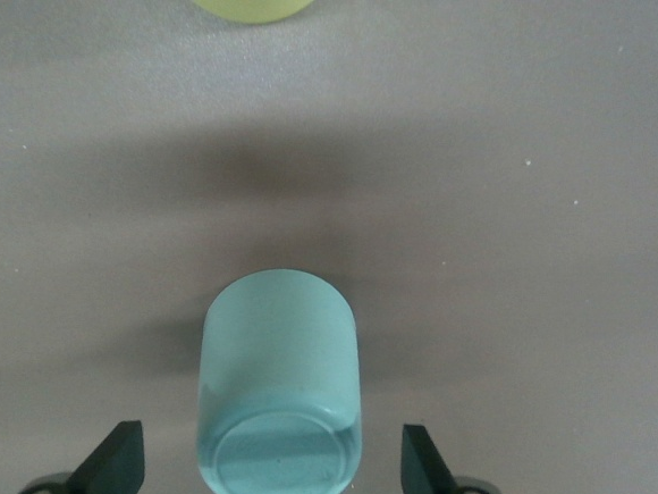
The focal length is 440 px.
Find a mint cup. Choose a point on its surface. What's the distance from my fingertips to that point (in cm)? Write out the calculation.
Where the fingertips would meet: pixel (276, 434), depth ≈ 16.4 cm
Mint cup: pixel (278, 423), depth ≈ 13.7 cm
Forward = object depth - fingertip depth = 13.7 - 16.4 = -2.7 cm
Right of the fingertips ≈ 0.2 cm
Down from the fingertips ≈ -1.3 cm
Distance = √(forward² + right² + down²) = √((-2.7)² + 0.2² + (-1.3)²) = 3.0 cm
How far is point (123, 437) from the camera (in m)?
0.136
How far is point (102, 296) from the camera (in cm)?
20.8
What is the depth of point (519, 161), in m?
0.195
